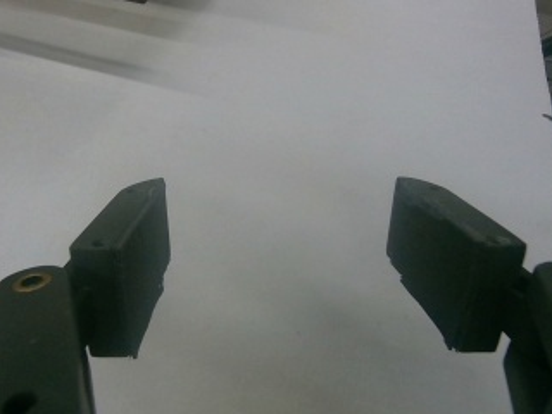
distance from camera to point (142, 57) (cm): 19.6
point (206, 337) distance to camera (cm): 12.0
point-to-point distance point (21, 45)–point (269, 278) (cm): 19.3
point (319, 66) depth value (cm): 19.8
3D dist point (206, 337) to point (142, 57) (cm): 15.2
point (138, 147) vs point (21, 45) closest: point (138, 147)
